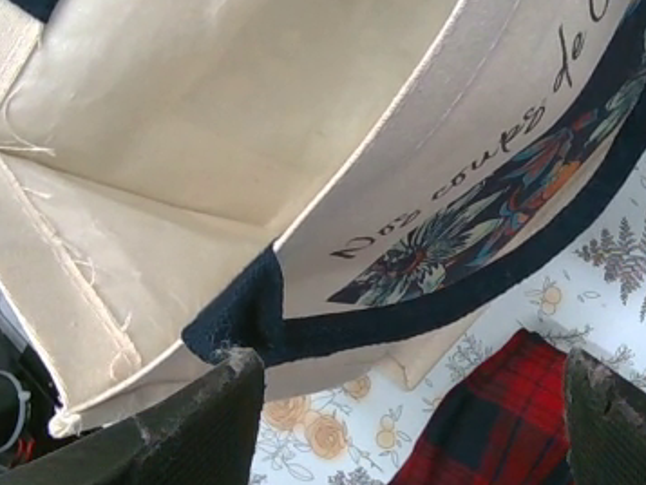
Give the distance from the end effector fingertips to the bag near column 272, row 82. A rough figure will do.
=> Distance is 27 centimeters.
